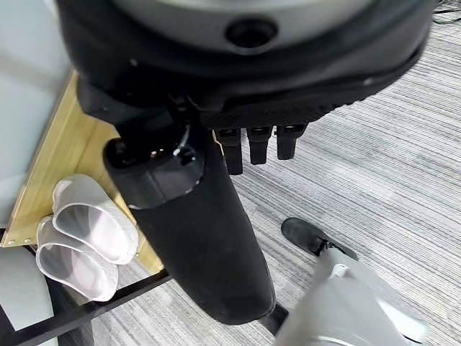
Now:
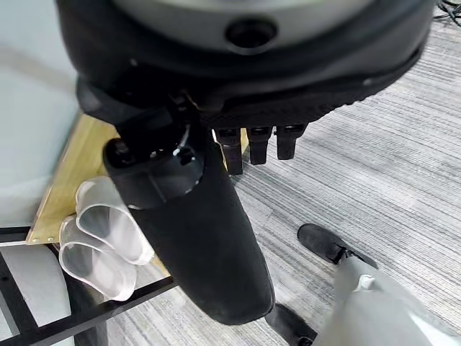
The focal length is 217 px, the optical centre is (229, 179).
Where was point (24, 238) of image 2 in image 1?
[1, 241]
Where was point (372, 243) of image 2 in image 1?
[352, 235]
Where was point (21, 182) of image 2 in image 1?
out of view
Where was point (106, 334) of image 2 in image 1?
[91, 335]
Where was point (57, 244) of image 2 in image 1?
[35, 245]
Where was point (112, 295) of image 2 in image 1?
[93, 295]
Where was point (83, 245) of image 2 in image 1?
[61, 246]
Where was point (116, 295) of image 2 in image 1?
[97, 296]
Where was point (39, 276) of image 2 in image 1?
[19, 279]
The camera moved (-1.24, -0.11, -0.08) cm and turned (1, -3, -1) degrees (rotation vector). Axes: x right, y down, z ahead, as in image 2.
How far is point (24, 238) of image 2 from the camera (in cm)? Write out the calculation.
Same point in image 1: (1, 241)
Lens distortion: small
Without the rotation = (1, 241) rotated by (-1, 3, 1) degrees = (22, 238)
Parallax in x = 22 - 24 = -2 px, too small to triangulate
Depth by eye ≈ 47.7 cm
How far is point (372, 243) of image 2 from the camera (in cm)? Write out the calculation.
Same point in image 1: (352, 235)
Lens distortion: small
Without the rotation = (352, 235) rotated by (-1, 3, 1) degrees = (367, 243)
Parallax in x = 367 - 372 = -5 px, too small to triangulate
Depth by eye ≈ 51.9 cm
